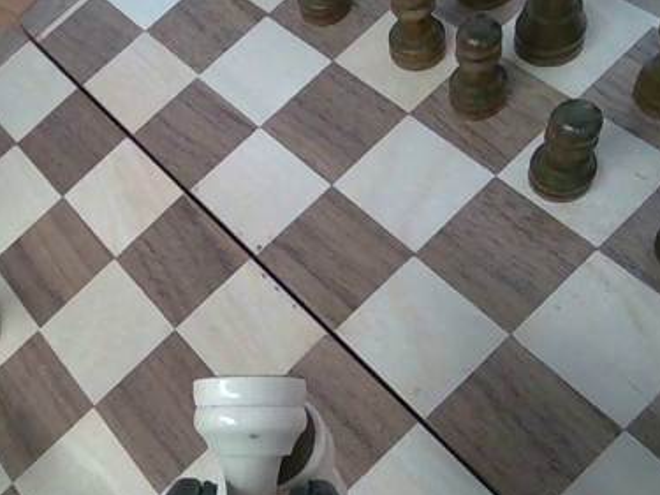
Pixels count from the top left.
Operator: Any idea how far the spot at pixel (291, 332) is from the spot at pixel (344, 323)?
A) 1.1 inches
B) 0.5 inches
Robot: B
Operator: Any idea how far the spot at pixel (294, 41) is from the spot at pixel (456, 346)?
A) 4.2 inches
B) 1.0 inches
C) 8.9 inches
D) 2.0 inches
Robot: A
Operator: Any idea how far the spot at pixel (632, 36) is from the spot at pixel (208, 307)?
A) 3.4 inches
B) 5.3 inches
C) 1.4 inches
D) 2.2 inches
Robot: B
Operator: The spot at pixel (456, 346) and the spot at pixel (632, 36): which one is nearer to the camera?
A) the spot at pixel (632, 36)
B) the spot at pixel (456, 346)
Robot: B
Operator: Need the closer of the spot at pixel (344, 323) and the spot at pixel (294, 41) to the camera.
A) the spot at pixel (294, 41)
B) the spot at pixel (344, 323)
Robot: B
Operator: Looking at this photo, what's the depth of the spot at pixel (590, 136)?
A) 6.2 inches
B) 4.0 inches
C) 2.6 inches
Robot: A
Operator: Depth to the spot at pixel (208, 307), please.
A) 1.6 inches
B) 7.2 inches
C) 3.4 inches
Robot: B
